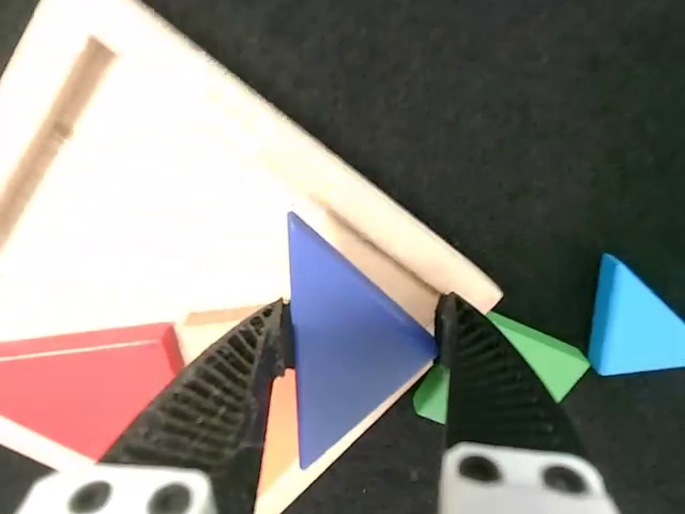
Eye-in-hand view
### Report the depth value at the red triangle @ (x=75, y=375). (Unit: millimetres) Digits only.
135

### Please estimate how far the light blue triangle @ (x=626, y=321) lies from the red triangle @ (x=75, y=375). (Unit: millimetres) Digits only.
151

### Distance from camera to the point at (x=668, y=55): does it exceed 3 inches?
yep

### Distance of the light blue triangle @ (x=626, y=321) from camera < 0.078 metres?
nope

